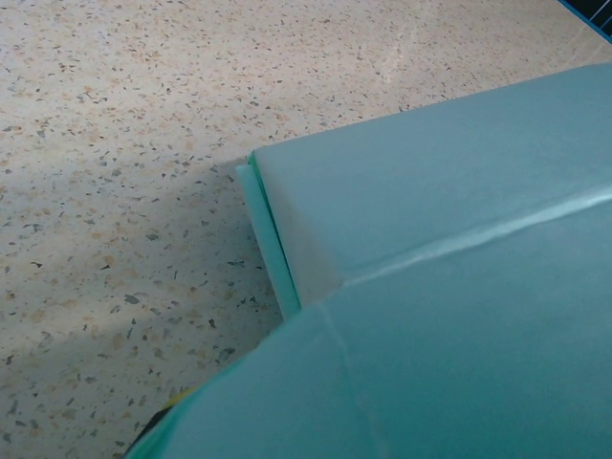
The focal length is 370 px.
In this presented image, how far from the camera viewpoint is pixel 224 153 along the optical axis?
17.9cm

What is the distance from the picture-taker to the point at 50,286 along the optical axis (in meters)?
0.13

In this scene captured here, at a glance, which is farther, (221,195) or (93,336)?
(221,195)

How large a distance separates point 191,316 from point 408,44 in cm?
27.0

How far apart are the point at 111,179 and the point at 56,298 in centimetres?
5.4

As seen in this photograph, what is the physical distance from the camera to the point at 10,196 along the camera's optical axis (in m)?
0.14

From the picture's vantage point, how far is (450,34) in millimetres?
328

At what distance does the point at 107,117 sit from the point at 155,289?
90 mm

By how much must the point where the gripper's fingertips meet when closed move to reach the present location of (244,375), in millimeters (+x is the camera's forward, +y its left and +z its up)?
(-19, 14, 5)

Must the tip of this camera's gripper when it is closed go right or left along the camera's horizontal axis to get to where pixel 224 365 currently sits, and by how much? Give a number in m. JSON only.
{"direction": "left", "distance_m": 0.029}

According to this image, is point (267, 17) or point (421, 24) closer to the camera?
point (267, 17)

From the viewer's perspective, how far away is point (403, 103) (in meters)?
0.25

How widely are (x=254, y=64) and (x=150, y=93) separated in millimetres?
67

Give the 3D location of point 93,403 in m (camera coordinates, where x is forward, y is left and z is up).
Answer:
(0.112, 0.065, -0.053)

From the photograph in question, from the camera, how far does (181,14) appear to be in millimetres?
229

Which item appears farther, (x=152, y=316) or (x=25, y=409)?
(x=152, y=316)

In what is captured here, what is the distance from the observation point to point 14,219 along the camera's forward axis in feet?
0.44

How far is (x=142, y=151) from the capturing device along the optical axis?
166 mm

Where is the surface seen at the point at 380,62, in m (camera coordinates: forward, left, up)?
(0.267, -0.053, 0.120)

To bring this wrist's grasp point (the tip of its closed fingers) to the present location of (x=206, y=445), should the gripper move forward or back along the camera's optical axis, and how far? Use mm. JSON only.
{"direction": "back", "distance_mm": 35}

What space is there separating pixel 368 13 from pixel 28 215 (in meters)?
0.28

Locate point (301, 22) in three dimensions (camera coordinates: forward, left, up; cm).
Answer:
(26.6, 0.3, 14.8)

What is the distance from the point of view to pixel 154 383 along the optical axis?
119mm

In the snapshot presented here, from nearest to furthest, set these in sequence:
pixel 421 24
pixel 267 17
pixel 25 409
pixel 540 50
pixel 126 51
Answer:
pixel 25 409
pixel 126 51
pixel 267 17
pixel 421 24
pixel 540 50

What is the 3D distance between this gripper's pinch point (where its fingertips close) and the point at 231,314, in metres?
0.05

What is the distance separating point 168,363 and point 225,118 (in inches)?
4.85

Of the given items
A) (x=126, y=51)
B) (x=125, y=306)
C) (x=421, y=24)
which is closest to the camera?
(x=125, y=306)
